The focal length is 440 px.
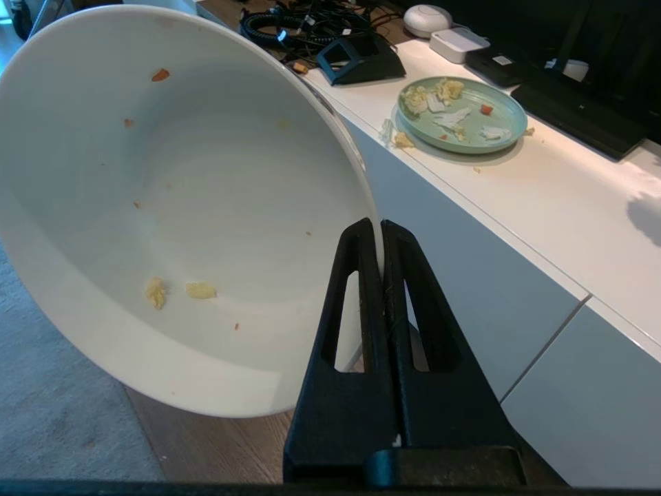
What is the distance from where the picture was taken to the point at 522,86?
75.1 centimetres

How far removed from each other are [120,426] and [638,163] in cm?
93.8

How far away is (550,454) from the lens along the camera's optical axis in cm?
64.6

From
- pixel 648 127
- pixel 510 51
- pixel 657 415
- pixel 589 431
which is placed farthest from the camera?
pixel 510 51

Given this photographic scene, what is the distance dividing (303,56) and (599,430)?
29.09 inches

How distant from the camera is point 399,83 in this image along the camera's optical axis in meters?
0.773

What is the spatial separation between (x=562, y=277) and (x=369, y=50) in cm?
52.1

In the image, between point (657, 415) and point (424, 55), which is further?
point (424, 55)

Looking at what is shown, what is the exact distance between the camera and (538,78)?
76.5cm

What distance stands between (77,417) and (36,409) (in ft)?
0.243

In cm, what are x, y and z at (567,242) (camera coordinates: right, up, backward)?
(29.3, 0.7, -54.2)

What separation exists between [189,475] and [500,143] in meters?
0.709

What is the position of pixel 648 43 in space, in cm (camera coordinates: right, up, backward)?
(48.0, 30.9, -65.2)

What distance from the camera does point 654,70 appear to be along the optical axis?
2.186ft

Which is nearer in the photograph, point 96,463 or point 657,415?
point 657,415

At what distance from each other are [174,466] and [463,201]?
0.618m

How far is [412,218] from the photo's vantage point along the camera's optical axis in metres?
0.667

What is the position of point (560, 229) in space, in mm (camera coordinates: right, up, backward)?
(292, 24, -556)

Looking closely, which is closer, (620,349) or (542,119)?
(620,349)

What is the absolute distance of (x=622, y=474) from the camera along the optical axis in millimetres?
545

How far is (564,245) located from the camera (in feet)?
1.767

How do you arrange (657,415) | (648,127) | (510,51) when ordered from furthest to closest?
(510,51), (648,127), (657,415)

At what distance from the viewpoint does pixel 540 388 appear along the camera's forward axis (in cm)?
60.1
